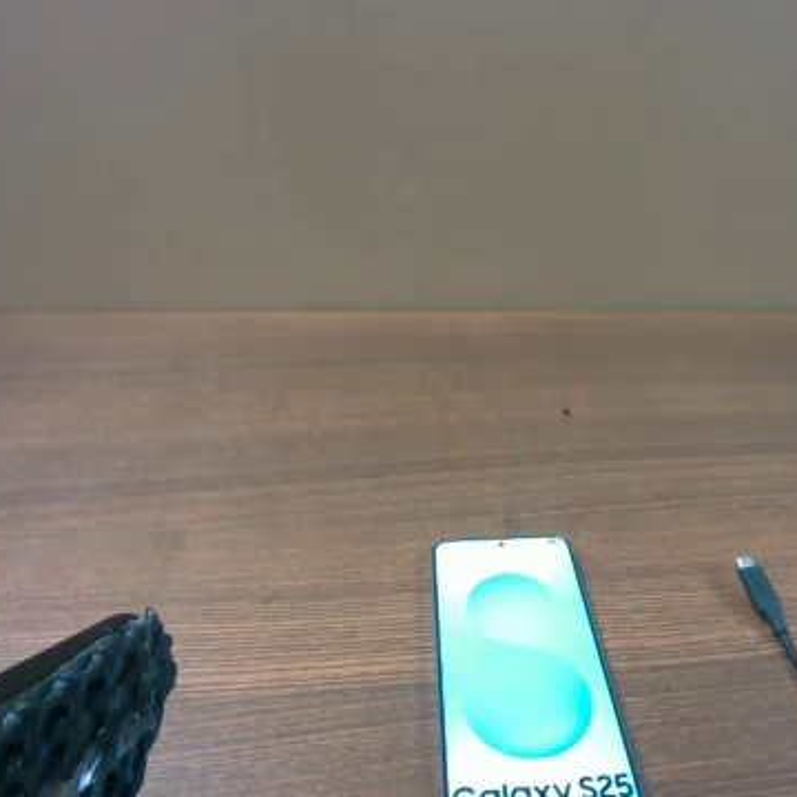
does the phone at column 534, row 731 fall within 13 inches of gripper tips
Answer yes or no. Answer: Yes.
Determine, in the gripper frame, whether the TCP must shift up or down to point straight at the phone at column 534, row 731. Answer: Down.
